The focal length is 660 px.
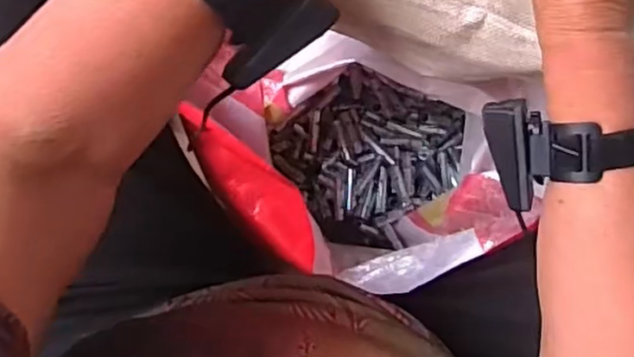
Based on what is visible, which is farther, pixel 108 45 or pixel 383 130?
pixel 383 130

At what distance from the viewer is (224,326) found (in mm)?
399

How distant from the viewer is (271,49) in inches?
14.43

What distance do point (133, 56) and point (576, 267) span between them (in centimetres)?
26.8

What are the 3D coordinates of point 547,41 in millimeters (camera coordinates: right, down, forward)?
(137, -81, 382)

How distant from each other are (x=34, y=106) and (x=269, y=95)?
245mm

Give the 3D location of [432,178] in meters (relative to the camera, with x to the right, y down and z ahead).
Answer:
(0.113, 0.000, 0.644)

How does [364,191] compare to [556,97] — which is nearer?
[556,97]

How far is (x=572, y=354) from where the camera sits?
376 millimetres

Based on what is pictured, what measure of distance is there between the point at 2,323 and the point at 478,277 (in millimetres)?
326

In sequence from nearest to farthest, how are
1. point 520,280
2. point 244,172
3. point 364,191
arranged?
1. point 520,280
2. point 244,172
3. point 364,191

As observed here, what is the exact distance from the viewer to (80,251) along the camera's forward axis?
0.334m

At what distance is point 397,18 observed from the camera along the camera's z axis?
1.365ft

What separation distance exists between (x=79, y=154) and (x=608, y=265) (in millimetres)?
287

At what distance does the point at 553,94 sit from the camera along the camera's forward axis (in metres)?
0.384

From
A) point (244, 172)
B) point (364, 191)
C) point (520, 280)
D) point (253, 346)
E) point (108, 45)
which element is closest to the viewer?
point (108, 45)

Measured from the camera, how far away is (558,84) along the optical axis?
380mm

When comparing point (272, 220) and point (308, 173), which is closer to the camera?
point (272, 220)

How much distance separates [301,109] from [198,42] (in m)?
0.319

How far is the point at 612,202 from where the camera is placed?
0.369 m

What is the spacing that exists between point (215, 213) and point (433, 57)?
0.215m

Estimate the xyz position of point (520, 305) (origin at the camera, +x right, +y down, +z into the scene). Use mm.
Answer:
(146, 91, 469)

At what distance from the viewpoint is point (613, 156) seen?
364mm
